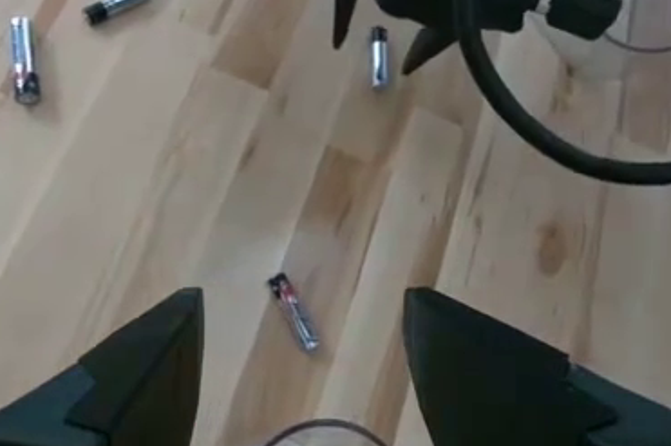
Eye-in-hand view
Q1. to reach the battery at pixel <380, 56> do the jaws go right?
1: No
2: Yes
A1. 2: Yes

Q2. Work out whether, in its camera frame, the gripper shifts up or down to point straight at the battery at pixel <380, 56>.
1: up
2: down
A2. 1: up

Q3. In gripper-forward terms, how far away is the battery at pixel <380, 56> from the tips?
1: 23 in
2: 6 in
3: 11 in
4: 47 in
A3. 3: 11 in

